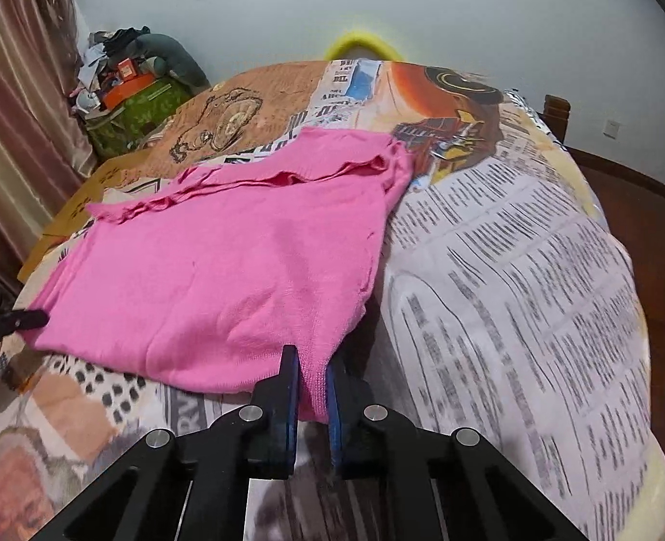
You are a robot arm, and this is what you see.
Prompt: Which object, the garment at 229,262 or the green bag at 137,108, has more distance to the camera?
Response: The green bag, it's more distant.

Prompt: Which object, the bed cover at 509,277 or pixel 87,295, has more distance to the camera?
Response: Pixel 87,295, it's more distant.

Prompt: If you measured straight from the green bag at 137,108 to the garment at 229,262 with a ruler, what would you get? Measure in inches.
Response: roughly 57.3in

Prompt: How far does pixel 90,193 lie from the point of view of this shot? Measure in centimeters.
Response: Its depth is about 59.9cm.

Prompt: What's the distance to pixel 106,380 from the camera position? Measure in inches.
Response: The camera is 6.3in from pixel 106,380.

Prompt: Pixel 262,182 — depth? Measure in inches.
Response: 10.2in or so.

